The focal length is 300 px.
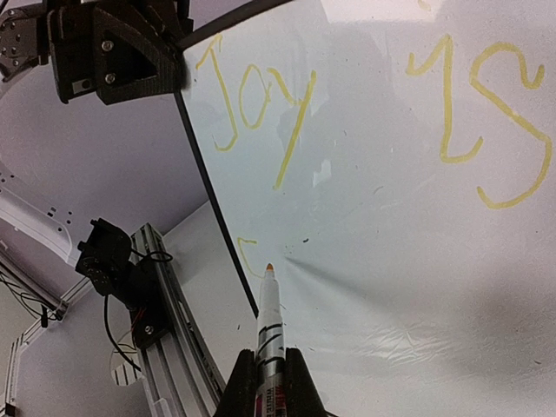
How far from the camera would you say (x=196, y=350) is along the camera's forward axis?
36.4 cm

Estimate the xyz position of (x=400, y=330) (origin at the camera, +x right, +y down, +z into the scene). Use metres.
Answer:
(0.059, 0.055, 0.120)

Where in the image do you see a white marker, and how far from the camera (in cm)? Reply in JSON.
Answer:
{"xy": [270, 315], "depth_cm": 10.8}

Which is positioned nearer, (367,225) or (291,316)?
(367,225)

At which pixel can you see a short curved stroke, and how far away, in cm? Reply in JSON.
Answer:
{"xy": [242, 254], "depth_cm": 17.2}

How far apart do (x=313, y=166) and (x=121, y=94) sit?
0.123 metres

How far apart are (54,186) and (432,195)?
62.2cm

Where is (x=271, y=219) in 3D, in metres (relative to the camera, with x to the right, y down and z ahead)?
(0.000, 0.005, 0.140)

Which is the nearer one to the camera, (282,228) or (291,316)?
(282,228)

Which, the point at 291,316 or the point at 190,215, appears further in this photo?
the point at 190,215

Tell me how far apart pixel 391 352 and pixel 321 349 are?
0.052 m

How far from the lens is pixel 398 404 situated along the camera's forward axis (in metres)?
0.151

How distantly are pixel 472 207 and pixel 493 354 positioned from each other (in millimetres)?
70

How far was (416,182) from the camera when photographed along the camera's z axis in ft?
0.281

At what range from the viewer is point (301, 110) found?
0.100 metres

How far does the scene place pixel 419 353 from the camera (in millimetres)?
119

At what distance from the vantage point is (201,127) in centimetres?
13.8

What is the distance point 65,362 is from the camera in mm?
439

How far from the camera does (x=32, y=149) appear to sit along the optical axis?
43.5 centimetres
